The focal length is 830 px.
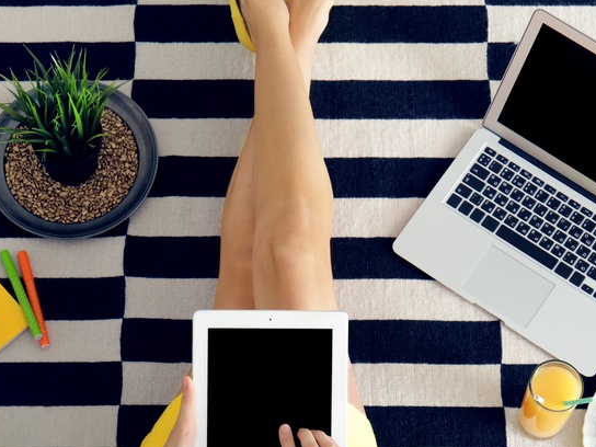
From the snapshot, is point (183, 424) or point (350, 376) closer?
point (183, 424)

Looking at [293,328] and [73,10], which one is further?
[73,10]

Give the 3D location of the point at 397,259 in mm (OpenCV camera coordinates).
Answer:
(158, 56, 1320)

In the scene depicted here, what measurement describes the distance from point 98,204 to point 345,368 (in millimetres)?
493

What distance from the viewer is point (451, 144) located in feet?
4.44

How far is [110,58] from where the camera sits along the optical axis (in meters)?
1.38

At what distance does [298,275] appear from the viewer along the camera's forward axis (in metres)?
1.11

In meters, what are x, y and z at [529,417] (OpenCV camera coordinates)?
(0.34, 0.28, 1.22)

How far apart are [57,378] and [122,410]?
113 mm

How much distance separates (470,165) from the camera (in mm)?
1300

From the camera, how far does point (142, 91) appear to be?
1373 millimetres

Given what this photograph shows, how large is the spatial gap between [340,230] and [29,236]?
1.64ft

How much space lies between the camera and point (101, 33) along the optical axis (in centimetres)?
139

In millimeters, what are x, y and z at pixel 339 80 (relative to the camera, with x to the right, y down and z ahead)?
(69, -240, 1382)

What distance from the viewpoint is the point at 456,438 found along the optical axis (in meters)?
1.27

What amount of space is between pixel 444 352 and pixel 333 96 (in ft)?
1.48

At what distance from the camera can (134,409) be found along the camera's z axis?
4.20 ft

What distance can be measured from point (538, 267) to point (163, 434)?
611mm

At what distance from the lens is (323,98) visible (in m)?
1.38

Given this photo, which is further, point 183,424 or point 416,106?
point 416,106

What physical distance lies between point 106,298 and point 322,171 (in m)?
0.40
